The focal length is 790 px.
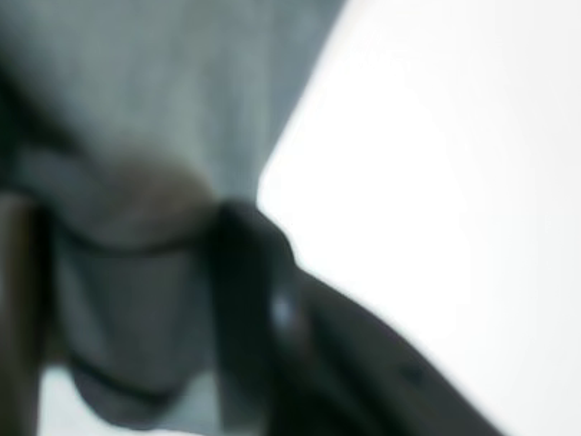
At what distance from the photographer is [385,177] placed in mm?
140

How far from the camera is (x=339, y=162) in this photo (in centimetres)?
13.4

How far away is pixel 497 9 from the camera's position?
0.14m

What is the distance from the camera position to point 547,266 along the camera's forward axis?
16.8 cm

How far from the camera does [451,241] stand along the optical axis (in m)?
0.15
